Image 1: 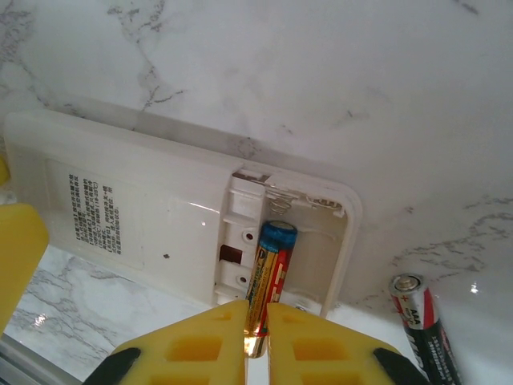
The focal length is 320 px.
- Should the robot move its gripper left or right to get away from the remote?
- Right
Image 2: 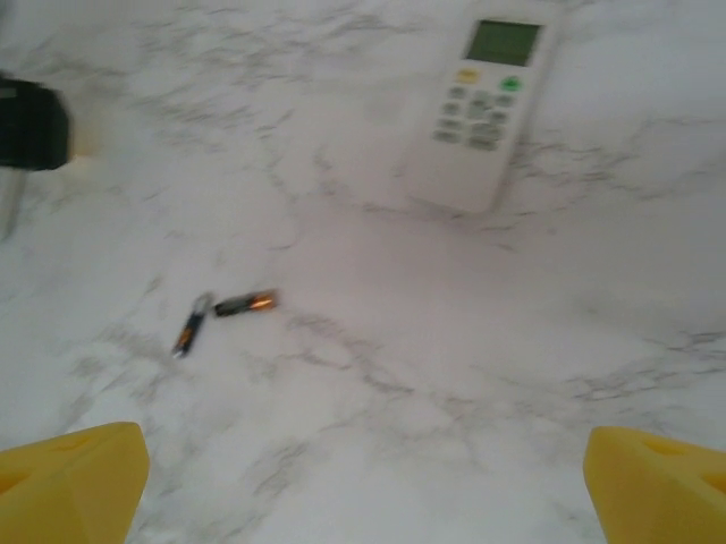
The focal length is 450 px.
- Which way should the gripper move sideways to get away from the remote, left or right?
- Left
